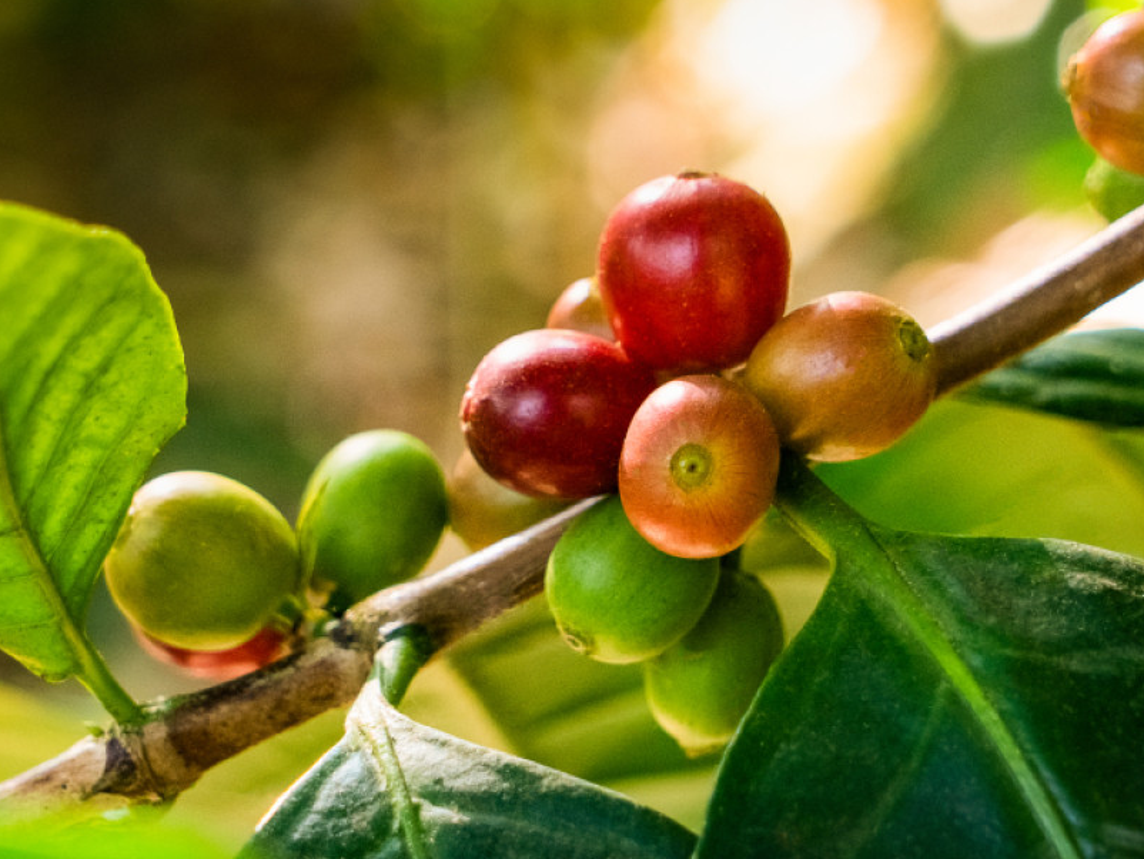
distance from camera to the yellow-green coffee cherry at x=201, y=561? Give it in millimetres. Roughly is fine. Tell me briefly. Roughly 124 millimeters from the viewpoint.
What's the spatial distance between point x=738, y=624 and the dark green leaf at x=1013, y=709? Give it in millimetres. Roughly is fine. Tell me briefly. Close to 30 millimeters.
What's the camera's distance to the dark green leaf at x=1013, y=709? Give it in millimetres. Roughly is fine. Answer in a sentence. The camera is 104 millimeters from the dark green leaf at x=1013, y=709.
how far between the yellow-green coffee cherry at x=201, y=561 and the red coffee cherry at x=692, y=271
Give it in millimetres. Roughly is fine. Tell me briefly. 44 millimeters
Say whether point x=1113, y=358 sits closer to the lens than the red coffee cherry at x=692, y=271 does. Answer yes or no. no
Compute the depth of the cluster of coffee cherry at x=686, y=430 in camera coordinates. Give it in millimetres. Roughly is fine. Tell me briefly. About 110 millimeters from the camera.
